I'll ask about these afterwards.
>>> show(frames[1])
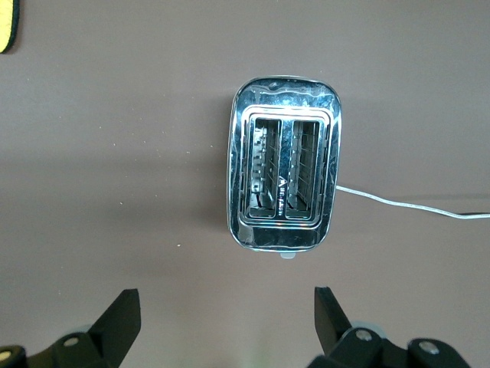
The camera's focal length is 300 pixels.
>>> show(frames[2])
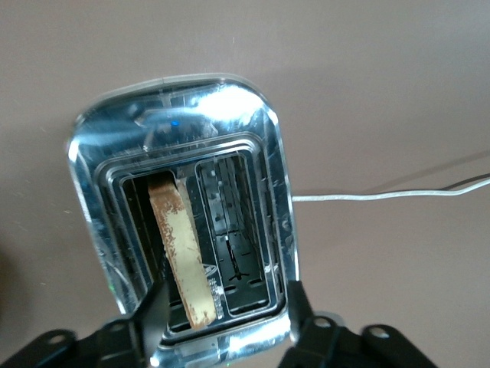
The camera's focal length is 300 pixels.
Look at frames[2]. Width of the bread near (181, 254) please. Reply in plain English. I'd put it at 2.2 centimetres.
